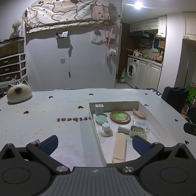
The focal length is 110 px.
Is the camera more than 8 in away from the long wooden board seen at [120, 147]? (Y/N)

Y

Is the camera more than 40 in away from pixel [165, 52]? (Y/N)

Y

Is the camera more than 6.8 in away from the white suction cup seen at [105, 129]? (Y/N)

Y

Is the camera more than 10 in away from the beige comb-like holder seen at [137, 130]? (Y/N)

Y

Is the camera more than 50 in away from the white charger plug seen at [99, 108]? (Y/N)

N

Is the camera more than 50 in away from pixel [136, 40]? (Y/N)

Y

